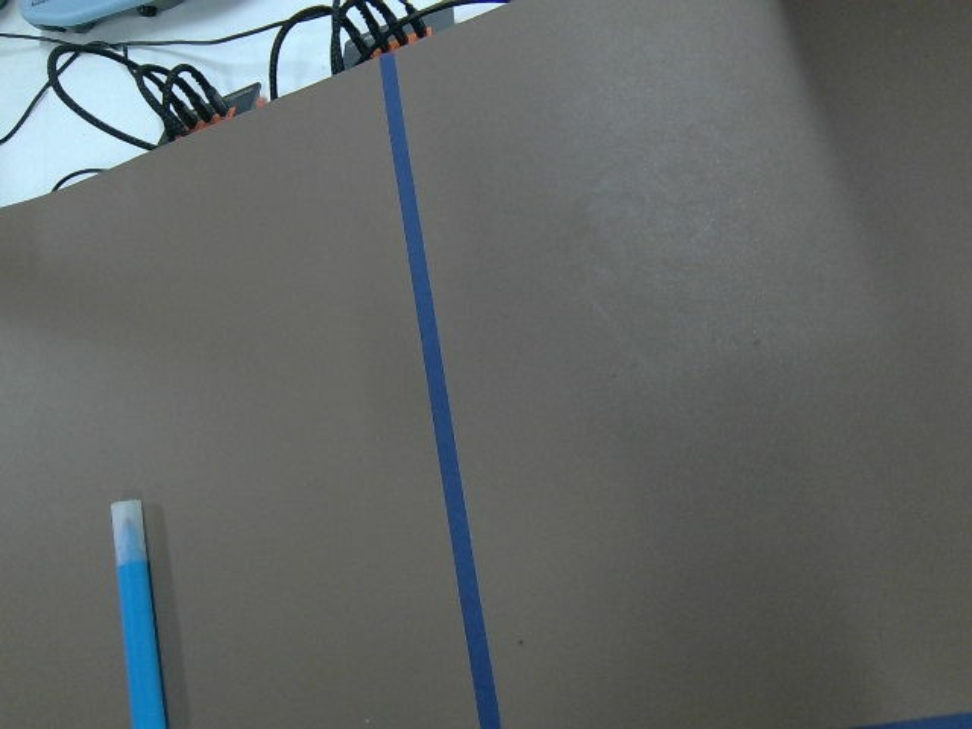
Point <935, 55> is 0.000 m above the work surface.
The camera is 0.334 m above the work surface.
